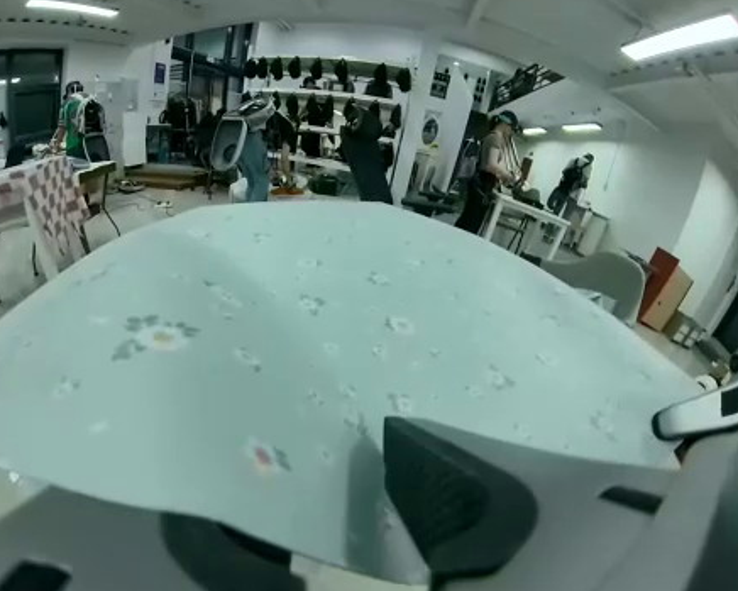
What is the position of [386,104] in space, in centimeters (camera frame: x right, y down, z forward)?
(23.0, -207.9, 239.8)

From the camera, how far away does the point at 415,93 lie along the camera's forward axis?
8.789 ft

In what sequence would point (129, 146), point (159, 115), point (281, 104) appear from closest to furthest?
point (281, 104)
point (129, 146)
point (159, 115)

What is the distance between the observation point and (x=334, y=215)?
44.3 cm

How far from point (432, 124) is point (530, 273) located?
5.935 m

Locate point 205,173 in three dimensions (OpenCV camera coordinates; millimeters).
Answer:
(-2501, -1922, 3264)

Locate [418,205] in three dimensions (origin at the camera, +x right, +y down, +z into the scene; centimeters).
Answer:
(21.4, -37.8, 104.0)

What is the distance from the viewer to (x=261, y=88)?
2.381 meters

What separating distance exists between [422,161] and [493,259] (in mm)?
5352

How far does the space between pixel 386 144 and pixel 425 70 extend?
4.062ft

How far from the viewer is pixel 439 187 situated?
511.8 cm

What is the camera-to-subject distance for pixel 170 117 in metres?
3.866

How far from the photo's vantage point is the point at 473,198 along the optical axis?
2337 mm

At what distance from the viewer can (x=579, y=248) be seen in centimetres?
371.2

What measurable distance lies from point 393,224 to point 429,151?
208.37 inches

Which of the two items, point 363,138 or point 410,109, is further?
point 410,109

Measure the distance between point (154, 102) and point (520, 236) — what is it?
275.76 inches

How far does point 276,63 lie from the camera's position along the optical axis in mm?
2193

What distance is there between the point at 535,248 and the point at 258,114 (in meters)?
3.403

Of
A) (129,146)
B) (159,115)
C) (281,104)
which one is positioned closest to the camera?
(281,104)

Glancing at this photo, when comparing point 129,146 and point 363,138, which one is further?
point 129,146

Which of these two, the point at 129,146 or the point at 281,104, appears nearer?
the point at 281,104

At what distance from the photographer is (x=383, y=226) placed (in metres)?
0.454
